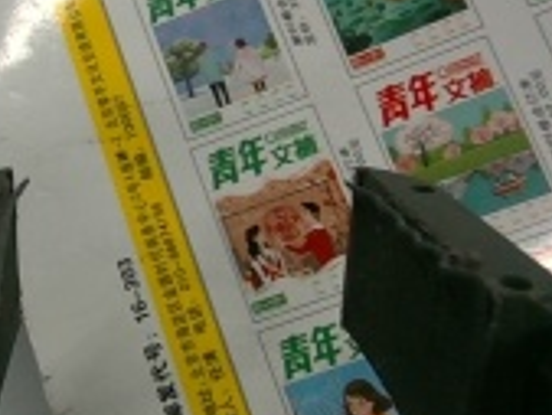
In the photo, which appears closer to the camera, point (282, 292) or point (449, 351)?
point (449, 351)

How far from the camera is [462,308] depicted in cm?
7.9

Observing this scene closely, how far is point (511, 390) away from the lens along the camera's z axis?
78 millimetres

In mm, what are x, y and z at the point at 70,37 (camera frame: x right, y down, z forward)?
(-45, -38, 150)

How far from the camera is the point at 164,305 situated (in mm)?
144

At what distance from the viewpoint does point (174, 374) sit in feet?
0.47

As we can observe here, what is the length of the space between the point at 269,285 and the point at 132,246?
0.03 meters

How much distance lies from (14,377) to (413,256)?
110 millimetres

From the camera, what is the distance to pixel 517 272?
7.9cm

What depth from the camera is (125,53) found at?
15.0 cm

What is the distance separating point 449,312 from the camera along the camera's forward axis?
0.08 meters

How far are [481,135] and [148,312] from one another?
74mm

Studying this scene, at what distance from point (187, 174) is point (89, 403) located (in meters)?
0.05

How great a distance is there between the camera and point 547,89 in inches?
5.84

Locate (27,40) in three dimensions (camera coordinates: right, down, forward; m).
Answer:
(-0.055, -0.037, 0.150)

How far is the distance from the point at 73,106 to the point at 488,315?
10.2 centimetres

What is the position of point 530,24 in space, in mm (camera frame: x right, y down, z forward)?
(48, -36, 150)

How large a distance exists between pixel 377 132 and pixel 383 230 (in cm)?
5.9

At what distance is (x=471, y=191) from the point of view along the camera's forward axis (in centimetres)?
14.7

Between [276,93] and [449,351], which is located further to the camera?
[276,93]

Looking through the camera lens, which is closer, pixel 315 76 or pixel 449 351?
pixel 449 351
